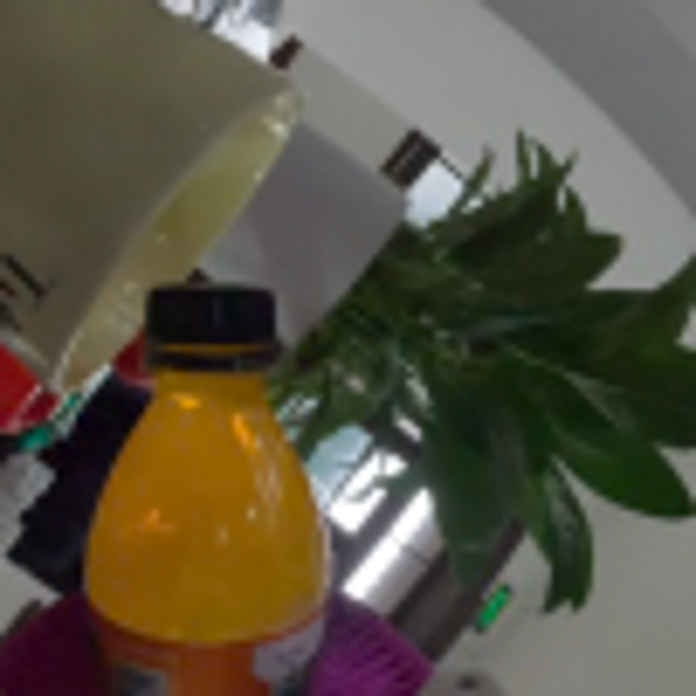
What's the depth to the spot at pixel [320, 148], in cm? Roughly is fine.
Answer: 44cm
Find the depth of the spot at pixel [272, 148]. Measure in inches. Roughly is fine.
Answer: 6in
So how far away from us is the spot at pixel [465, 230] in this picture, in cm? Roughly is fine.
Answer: 50cm
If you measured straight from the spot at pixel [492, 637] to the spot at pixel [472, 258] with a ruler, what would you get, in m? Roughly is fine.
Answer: 3.74m
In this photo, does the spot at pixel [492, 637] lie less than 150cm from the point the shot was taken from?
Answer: no
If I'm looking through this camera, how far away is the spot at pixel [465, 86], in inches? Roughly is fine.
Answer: 45in
